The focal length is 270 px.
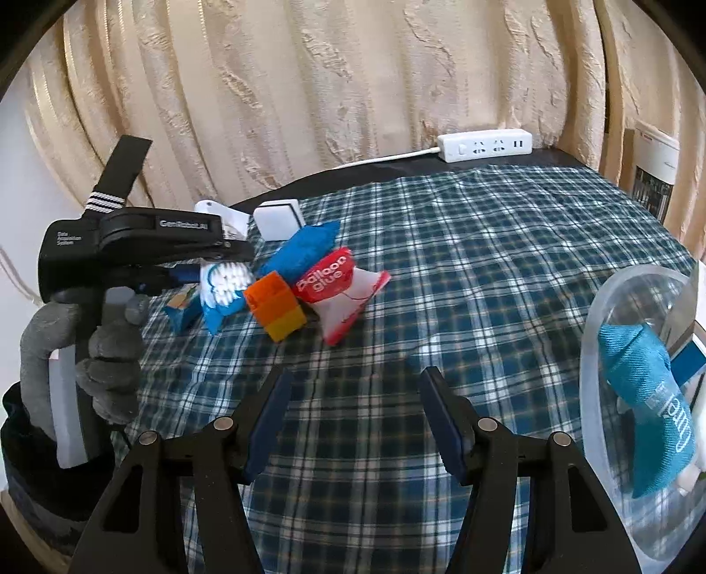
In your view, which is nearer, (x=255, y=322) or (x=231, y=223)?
(x=255, y=322)

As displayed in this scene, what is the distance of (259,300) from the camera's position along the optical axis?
192mm

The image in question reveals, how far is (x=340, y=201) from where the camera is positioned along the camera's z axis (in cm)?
37.2

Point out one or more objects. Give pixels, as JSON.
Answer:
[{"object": "clear bin", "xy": [640, 318]}]

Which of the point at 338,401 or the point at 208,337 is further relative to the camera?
the point at 208,337

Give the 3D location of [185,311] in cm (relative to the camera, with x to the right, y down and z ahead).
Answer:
(-18.1, 1.3, 25.4)

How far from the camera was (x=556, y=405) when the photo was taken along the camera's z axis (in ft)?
0.384

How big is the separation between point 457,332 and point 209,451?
6.35 inches

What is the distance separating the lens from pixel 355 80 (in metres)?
0.330

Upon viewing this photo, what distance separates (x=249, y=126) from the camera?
38.4cm

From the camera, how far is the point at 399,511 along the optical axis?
107 mm

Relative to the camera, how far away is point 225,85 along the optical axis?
1.048 ft

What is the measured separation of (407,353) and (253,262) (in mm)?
226

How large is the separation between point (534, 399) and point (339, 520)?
129 mm

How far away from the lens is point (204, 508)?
3.8 centimetres

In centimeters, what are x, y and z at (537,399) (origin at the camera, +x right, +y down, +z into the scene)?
(10.8, 5.9, 12.5)

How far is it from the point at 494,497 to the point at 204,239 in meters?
0.184

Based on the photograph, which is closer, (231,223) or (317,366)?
(317,366)
